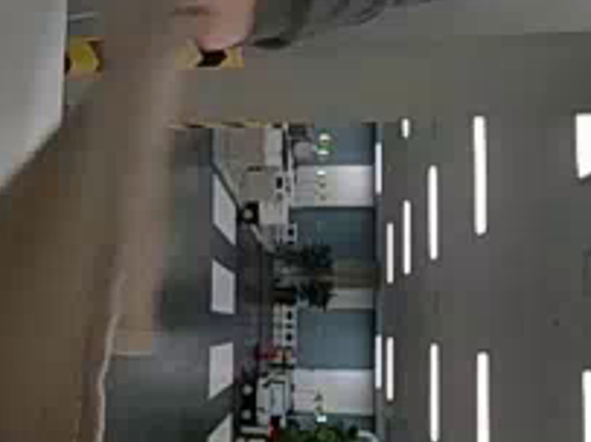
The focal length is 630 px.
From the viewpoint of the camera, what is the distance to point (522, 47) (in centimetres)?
225.1

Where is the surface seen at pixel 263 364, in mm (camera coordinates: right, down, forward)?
(-440, 1860, 8081)

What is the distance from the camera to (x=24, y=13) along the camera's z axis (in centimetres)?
49.4

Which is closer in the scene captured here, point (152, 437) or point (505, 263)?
point (152, 437)

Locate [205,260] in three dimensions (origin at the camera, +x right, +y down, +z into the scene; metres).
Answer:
(-0.902, 0.386, 6.118)

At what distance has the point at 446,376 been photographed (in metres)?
7.354

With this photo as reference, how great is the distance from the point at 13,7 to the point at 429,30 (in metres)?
1.875

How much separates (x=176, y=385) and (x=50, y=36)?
4557 millimetres

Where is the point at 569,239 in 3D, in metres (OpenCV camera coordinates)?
(1.734, 0.135, 4.406)

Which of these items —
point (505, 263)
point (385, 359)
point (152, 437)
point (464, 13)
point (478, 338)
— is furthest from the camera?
point (385, 359)

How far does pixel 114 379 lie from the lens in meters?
3.326

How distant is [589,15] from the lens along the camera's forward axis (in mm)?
2165

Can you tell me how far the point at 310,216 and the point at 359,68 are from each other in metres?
5.901

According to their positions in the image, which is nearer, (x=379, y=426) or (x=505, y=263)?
(x=505, y=263)

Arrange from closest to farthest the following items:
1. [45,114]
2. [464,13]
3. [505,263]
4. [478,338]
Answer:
1. [45,114]
2. [464,13]
3. [505,263]
4. [478,338]

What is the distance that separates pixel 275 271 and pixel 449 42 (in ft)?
20.339

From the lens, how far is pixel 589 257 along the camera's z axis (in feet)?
13.323

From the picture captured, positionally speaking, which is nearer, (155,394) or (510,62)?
(510,62)

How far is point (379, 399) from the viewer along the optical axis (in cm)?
806.9

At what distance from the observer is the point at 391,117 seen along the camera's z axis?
289.6cm

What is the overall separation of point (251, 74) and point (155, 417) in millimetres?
2727

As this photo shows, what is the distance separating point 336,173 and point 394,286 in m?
1.598

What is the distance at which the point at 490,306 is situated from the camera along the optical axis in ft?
20.005
